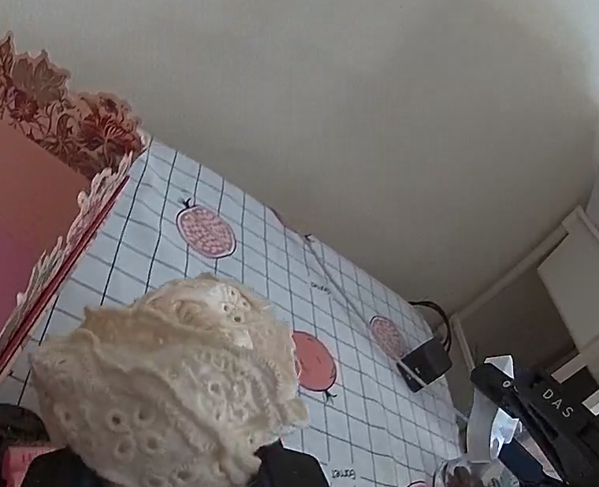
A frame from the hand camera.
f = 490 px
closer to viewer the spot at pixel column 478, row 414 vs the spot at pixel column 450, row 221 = spot at pixel column 478, row 414
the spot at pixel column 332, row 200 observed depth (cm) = 64
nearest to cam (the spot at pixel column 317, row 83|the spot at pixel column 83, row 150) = spot at pixel column 83, row 150
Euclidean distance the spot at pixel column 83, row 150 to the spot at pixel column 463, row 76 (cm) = 47
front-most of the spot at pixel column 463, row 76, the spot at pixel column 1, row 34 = spot at pixel column 1, row 34
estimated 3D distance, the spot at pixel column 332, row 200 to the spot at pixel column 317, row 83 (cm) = 16
